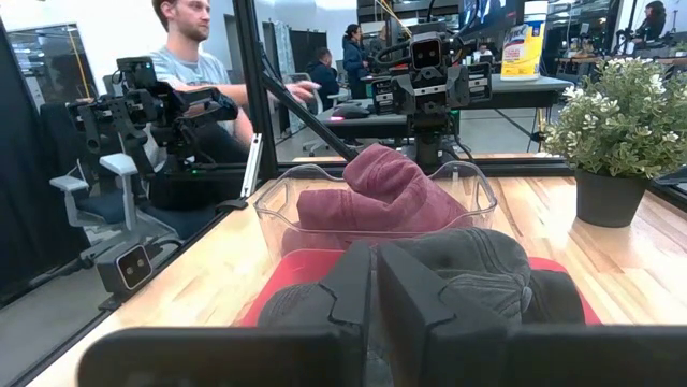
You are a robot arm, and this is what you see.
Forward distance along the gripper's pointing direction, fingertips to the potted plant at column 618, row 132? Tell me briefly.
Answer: 310 millimeters in the pointing direction.
